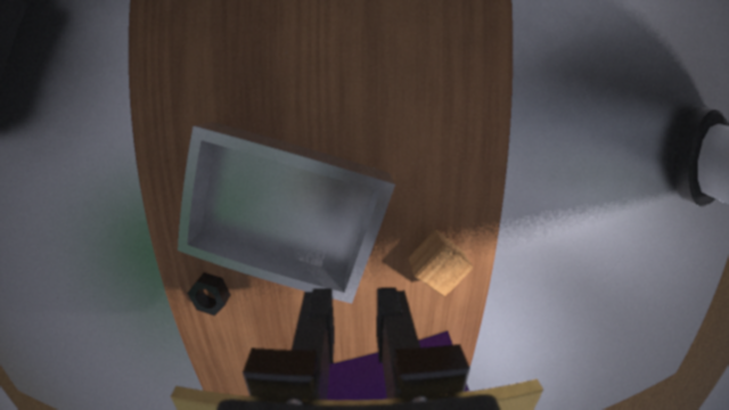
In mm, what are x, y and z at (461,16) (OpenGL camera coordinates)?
(56, 108, -164)

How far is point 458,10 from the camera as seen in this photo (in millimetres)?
163

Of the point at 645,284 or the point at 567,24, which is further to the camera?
the point at 645,284

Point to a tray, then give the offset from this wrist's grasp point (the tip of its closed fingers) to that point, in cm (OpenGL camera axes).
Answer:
(280, 210), offset (-4.6, 4.4, -5.6)

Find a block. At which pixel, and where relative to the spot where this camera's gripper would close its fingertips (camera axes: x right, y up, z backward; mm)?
[440, 263], offset (48, 14, -45)

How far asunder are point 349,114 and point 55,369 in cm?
49.2

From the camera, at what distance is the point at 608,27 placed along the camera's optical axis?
0.164 metres

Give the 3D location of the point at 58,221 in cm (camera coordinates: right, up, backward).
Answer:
(-26.2, -1.4, -19.8)

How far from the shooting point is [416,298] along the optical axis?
0.223 m

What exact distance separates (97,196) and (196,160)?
0.116 meters

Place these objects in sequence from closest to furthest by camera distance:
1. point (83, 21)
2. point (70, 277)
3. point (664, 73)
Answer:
point (83, 21) < point (664, 73) < point (70, 277)

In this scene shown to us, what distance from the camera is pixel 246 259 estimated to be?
7.38 inches

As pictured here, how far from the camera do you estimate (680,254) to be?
0.227 m

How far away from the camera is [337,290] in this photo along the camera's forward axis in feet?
0.620

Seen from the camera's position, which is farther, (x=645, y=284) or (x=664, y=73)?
(x=645, y=284)

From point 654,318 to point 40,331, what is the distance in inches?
28.11

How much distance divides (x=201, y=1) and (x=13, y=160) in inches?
9.38

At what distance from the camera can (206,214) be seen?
0.195m

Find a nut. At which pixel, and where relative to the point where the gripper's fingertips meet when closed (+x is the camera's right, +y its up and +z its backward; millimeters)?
[204, 298], offset (-111, -20, -73)

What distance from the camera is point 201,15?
0.158 metres
